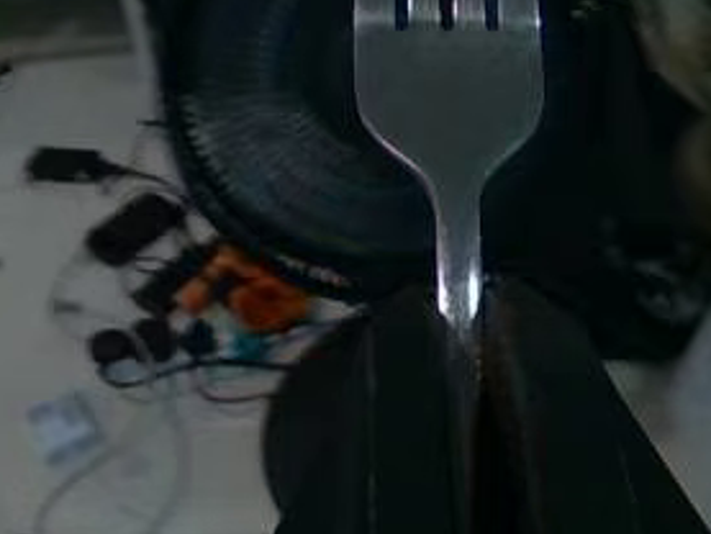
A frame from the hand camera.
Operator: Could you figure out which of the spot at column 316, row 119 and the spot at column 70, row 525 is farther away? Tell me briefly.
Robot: It would be the spot at column 70, row 525.
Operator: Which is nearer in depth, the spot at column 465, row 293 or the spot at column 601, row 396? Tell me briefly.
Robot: The spot at column 601, row 396 is in front.
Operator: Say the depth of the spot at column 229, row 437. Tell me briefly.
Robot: It's about 1.057 meters away.
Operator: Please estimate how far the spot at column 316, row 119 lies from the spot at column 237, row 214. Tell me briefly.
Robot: That's roughly 0.088 meters.
